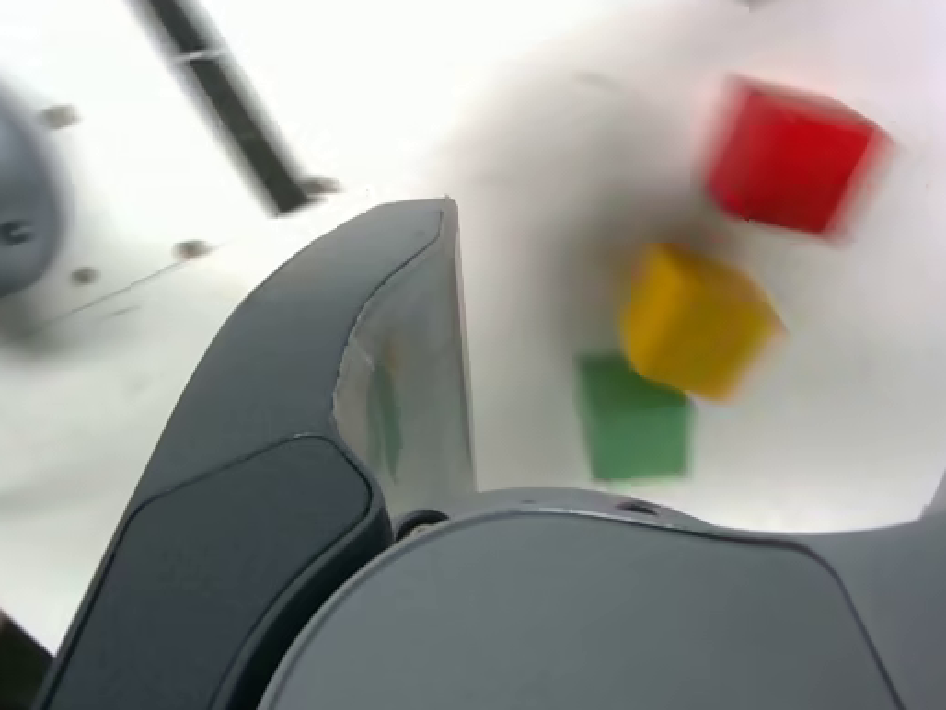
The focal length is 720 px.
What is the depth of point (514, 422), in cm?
33.7
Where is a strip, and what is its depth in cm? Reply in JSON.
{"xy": [179, 24], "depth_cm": 25.6}
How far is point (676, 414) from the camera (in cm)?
29.1
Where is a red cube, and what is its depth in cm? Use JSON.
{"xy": [788, 155], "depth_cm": 23.3}
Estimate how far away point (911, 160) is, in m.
0.27
